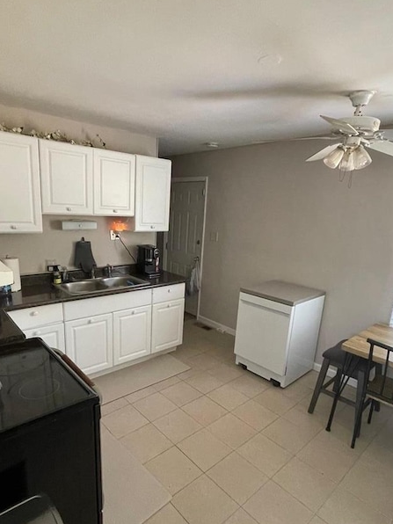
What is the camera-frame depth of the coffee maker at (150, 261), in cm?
335.2
